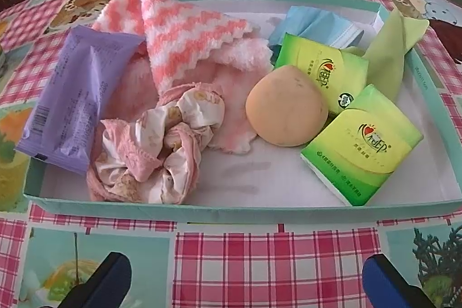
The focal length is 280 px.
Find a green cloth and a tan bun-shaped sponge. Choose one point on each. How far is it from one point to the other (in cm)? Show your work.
Green cloth: at (401, 32), depth ≈ 20.4 cm
Tan bun-shaped sponge: at (285, 106), depth ≈ 16.3 cm
Difference across the image ≈ 15.1 cm
Depth difference = 20.4 - 16.3 = 4.1 cm
Distance = √(difference across the image² + depth difference²) = √(15.1² + 4.1²) = 15.6 cm
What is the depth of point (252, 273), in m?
0.147
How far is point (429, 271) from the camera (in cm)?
14.2
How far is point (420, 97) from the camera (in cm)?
19.8
